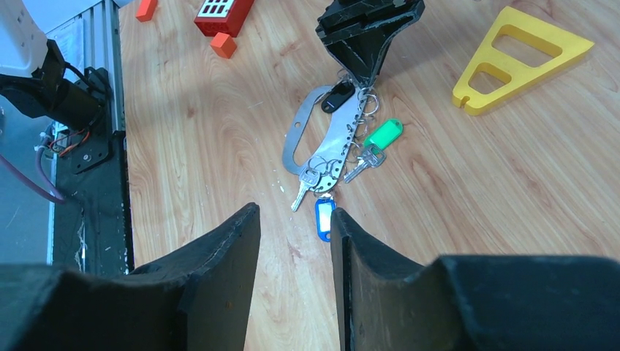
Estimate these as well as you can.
Query: Fingertips to the yellow triangle @ column 558, row 43: how far (m)? Leave out the unit.
Result: 0.346
Query: Measure the sideways offset of the key @ column 371, row 157 from the jaws. (Unit: m)
Result: right: 0.076
Query: Measure the gap from the fingertips to the glossy green tag @ column 388, row 131. (Unit: m) Leave out the unit.
Result: 0.228
Query: Give the along-axis distance from the fingertip plane to the key @ column 371, row 157. (Unit: m) Leave out the unit.
Result: 0.153
